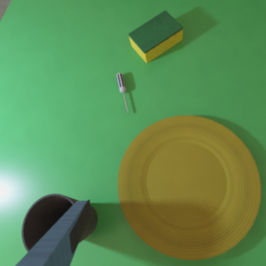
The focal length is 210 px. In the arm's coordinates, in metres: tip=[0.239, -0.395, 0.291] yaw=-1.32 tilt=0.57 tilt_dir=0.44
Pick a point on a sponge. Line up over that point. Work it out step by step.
Sponge: at (156, 36)
Spot straight below the gripper: (179, 203)
Gap right in the picture: about -0.028 m
Gap up in the picture: about 0.366 m
Picture right, in the arm's axes = (cos(yaw), sin(yaw)) = (cos(-1.32), sin(-1.32)) = (0.248, -0.969)
Picture up, in the arm's axes = (-sin(yaw), cos(yaw)) = (0.969, 0.248)
Move = gap right * picture right + gap up * picture up = -0.028 * (0.248, -0.969) + 0.366 * (0.969, 0.248) = (0.348, 0.118) m
New position = tip + move = (0.239, -0.395) + (0.348, 0.118) = (0.587, -0.277) m
Length of the move = sqrt(0.348^2 + 0.118^2) = 0.367 m
Lined up before moving (within 0.02 m)? 0.367 >= 0.02, so no
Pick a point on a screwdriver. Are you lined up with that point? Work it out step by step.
Screwdriver: at (122, 86)
Spot straight below the gripper: (179, 203)
Gap right in the picture: about -0.113 m
Gap up in the picture: about 0.257 m
Picture right, in the arm's axes = (cos(yaw), sin(yaw)) = (cos(-1.32), sin(-1.32)) = (0.248, -0.969)
Picture up, in the arm's axes = (-sin(yaw), cos(yaw)) = (0.969, 0.248)
Move = gap right * picture right + gap up * picture up = -0.113 * (0.248, -0.969) + 0.257 * (0.969, 0.248) = (0.221, 0.173) m
New position = tip + move = (0.239, -0.395) + (0.221, 0.173) = (0.460, -0.222) m
Length of the move = sqrt(0.221^2 + 0.173^2) = 0.281 m
Lined up (within 0.02 m)? 0.281 >= 0.02, so no
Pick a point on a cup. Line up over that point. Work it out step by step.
Cup: at (48, 216)
Spot straight below the gripper: (179, 203)
Gap right in the picture: about -0.225 m
Gap up in the picture: about -0.017 m
Picture right, in the arm's axes = (cos(yaw), sin(yaw)) = (cos(-1.32), sin(-1.32)) = (0.248, -0.969)
Picture up, in the arm's axes = (-sin(yaw), cos(yaw)) = (0.969, 0.248)
Move = gap right * picture right + gap up * picture up = -0.225 * (0.248, -0.969) + (-0.017) * (0.969, 0.248) = (-0.072, 0.214) m
New position = tip + move = (0.239, -0.395) + (-0.072, 0.214) = (0.167, -0.181) m
Length of the move = sqrt((-0.072)^2 + 0.214^2) = 0.226 m
Lined up before moving (within 0.02 m)? 0.226 >= 0.02, so no
